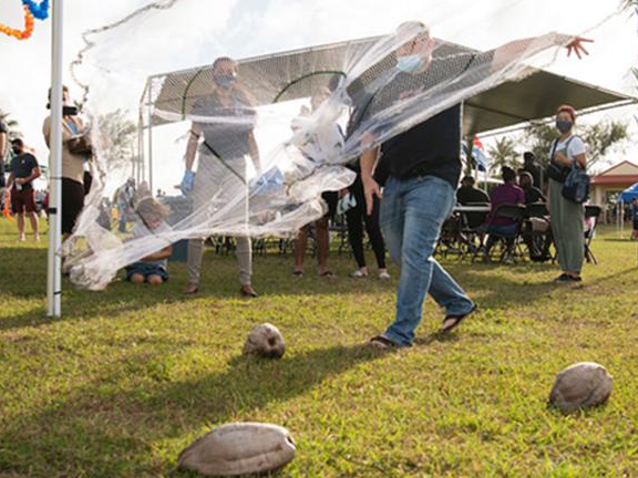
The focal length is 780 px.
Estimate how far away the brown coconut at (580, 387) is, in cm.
333.6
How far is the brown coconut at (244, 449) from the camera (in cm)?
252.7
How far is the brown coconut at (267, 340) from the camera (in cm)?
419.5
